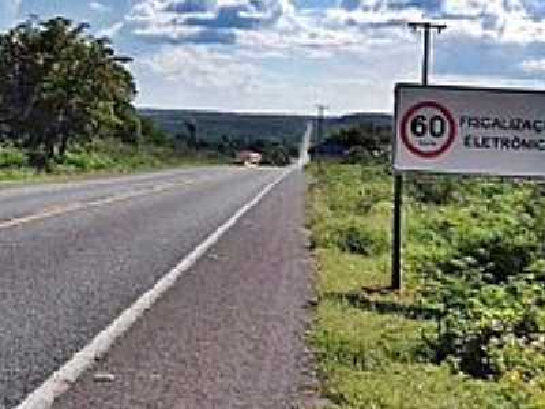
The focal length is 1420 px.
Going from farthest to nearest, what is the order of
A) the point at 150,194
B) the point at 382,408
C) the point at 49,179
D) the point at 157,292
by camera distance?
the point at 49,179 → the point at 150,194 → the point at 157,292 → the point at 382,408

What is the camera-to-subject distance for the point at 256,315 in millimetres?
12907

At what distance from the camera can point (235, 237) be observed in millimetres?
23424

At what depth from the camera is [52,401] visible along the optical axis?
8.29 meters

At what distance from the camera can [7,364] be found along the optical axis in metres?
9.33

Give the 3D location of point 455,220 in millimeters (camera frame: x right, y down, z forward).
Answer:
(3159, 270, 24426)

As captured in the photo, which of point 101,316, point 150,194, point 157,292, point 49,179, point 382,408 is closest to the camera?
point 382,408

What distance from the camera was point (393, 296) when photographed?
1544cm

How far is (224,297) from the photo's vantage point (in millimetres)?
14236

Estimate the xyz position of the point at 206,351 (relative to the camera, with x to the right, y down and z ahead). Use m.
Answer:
(-0.49, 1.09, 10.56)

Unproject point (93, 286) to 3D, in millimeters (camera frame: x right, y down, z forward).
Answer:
(-1802, 829, 14265)

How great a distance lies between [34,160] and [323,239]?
44.1 metres

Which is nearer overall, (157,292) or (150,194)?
(157,292)

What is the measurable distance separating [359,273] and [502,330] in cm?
666

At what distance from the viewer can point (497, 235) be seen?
19.2 meters

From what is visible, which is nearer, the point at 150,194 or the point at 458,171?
the point at 458,171

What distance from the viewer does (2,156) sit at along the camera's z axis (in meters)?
60.6

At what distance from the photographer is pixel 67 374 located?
9.19 metres

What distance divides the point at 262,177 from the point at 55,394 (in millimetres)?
64996

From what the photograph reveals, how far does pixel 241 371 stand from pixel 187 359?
549 millimetres

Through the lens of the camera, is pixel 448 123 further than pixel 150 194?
No

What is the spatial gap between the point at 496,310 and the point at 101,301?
3.64m

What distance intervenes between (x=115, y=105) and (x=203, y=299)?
6294 cm
